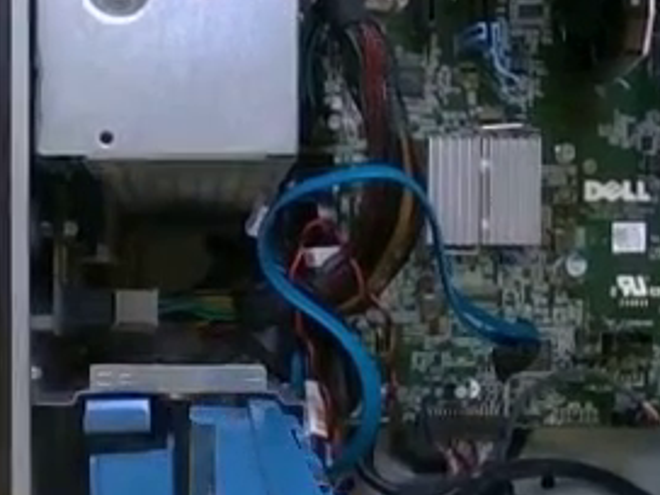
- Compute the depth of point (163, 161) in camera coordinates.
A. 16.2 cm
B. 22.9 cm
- B. 22.9 cm
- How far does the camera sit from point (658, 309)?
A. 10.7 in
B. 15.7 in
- B. 15.7 in
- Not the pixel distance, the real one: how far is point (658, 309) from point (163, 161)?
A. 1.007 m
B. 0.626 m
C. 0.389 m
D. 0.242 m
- D. 0.242 m
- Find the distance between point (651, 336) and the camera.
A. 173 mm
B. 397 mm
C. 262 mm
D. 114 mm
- B. 397 mm
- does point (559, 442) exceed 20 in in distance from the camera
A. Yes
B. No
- B. No
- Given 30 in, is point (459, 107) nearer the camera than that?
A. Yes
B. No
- A. Yes
